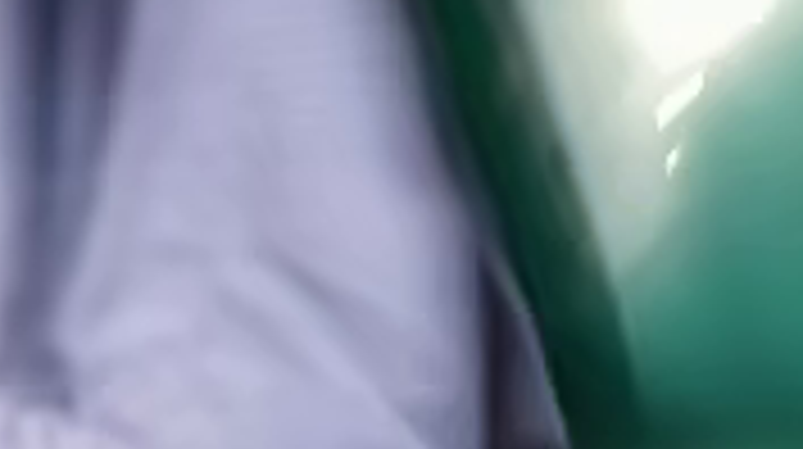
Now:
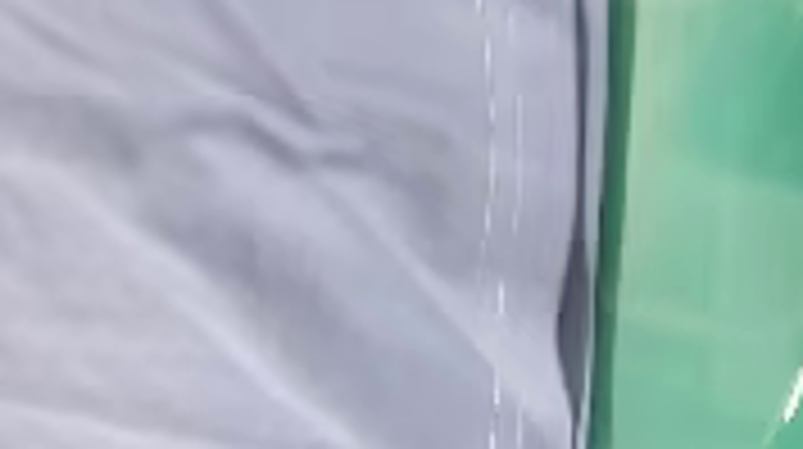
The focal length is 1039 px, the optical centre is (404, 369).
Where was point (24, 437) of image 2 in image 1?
out of view
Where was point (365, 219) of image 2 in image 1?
out of view
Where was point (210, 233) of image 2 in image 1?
out of view
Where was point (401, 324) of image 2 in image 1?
out of view
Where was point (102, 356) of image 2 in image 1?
out of view
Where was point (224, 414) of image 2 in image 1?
out of view
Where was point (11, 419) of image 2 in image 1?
out of view
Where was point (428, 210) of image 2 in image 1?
out of view
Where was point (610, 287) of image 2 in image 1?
out of view
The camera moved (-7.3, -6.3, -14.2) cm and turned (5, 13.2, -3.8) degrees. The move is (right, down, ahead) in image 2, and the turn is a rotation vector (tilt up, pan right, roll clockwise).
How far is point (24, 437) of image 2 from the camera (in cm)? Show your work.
In image 1: out of view, so can't triangulate
Estimated depth ≈ 36.2 cm
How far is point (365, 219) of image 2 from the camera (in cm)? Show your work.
In image 1: out of view, so can't triangulate
Estimated depth ≈ 26.7 cm
